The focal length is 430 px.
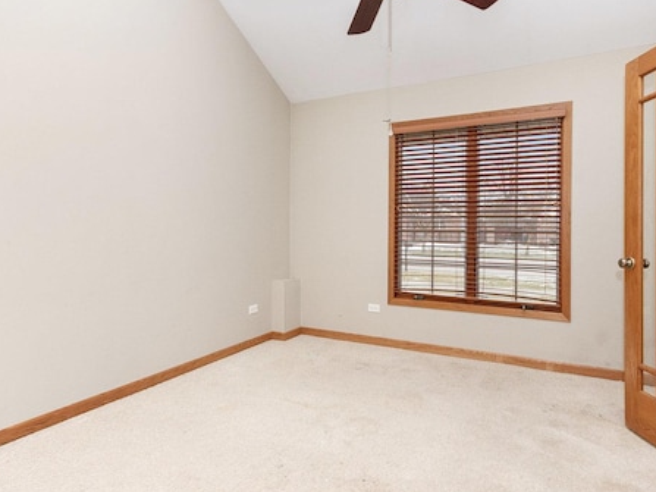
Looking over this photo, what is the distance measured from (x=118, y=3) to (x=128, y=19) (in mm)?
109

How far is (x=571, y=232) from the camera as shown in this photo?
3.44 metres

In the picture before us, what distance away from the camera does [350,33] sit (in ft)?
8.92

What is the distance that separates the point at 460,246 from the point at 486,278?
36 cm

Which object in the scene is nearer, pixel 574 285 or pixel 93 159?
pixel 93 159

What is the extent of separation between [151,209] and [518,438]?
2790mm

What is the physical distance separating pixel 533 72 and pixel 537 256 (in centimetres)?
153

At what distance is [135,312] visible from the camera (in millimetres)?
3100

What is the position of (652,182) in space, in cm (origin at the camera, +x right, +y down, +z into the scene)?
(186, -37, 244)

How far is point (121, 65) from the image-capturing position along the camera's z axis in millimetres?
2895

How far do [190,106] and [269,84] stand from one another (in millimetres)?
1162

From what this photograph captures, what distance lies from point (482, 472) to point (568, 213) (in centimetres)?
224

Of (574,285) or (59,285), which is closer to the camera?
(59,285)

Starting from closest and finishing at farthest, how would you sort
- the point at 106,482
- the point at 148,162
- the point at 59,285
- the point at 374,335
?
1. the point at 106,482
2. the point at 59,285
3. the point at 148,162
4. the point at 374,335

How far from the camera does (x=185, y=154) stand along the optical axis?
3.41m

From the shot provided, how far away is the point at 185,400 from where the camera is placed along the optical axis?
2.96m

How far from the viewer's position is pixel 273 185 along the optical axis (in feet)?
14.6

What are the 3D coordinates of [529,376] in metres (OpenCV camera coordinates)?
(1.57, 1.01, 3.40)

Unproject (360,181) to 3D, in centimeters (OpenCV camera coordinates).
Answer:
(33, -66, 432)

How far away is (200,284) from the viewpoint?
361 cm

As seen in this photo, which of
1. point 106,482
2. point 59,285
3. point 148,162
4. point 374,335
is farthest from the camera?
point 374,335

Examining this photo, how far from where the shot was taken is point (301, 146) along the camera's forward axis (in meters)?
4.63

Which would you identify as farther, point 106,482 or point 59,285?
point 59,285
